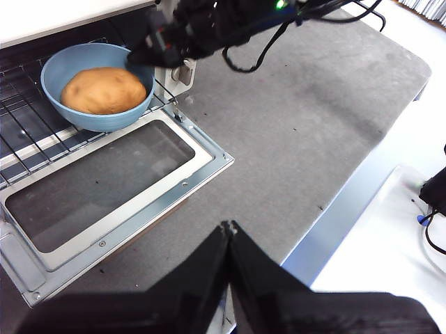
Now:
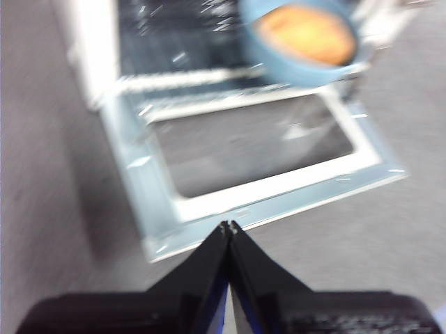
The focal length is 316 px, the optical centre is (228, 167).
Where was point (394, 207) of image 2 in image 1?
[242, 185]
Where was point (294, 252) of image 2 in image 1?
[166, 252]
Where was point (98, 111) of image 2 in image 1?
out of view
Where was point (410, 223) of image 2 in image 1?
[257, 192]
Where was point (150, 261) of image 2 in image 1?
hidden
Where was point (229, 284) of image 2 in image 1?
on the gripper
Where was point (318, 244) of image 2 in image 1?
[185, 238]
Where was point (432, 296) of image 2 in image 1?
[283, 240]
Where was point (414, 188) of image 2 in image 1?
[255, 164]
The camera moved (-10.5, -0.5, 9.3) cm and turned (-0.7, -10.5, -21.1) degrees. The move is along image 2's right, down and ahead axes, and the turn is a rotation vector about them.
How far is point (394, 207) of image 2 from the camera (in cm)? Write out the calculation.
Match in image 1: (242, 185)
Lens distortion: small
Corrected for the turn = (242, 185) rotated by (0.7, 10.5, 21.1) degrees = (293, 196)
Disparity in x = 293 - 394 = -101 px
Pixels from centre = 293 - 228 = 65 px
Depth = (focal length · move right - pixels from centre · move ahead) / disparity = (316 · (-10.5) - 65 · 9.3) / (-101) = (-3318 - 604.5) / (-101) = -3922.5 / (-101) = 38.8 cm
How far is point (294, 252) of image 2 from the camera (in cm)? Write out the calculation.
Match in image 1: (166, 252)
Lens distortion: small
Corrected for the turn = (166, 252) rotated by (0.7, 10.5, 21.1) degrees = (199, 229)
Disparity in x = 199 - 294 = -95 px
Pixels from centre = 199 - 228 = -29 px
Depth = (focal length · move right - pixels from centre · move ahead) / disparity = (316 · (-10.5) - (-29) · 9.3) / (-95) = (-3318 - (-269.7)) / (-95) = -3048.3 / (-95) = 32.1 cm
